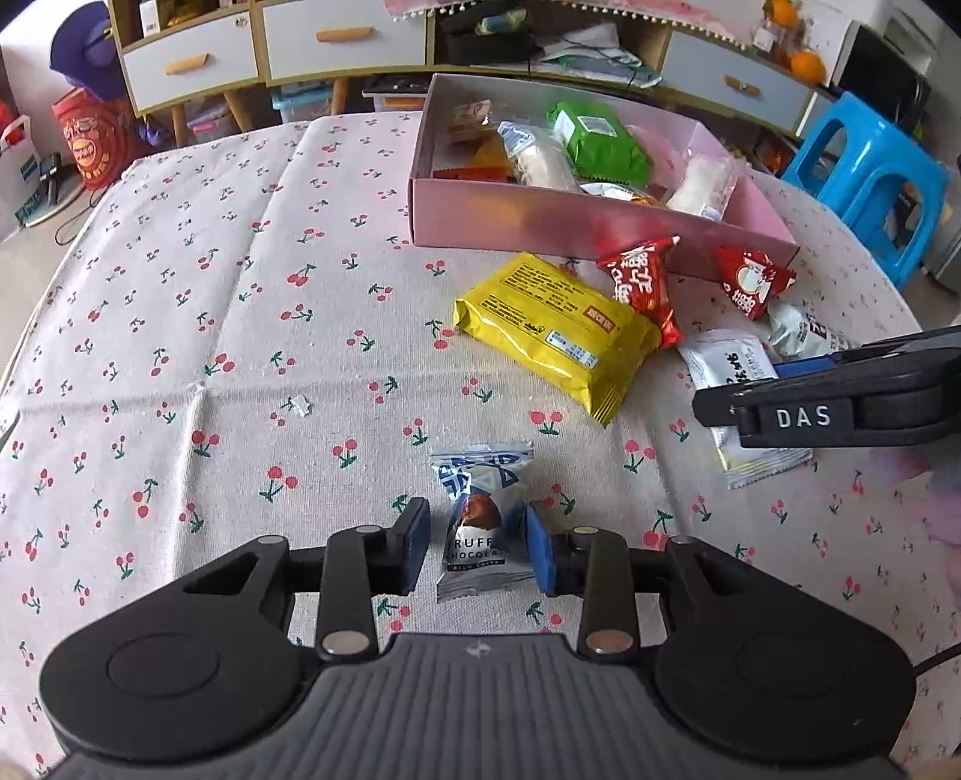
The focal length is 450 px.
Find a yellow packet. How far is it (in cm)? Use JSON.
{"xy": [582, 339], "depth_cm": 18.5}
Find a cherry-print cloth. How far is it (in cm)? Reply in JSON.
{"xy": [245, 275], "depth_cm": 22.4}
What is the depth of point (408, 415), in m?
0.19
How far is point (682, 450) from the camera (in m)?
0.19
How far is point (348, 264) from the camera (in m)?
0.23
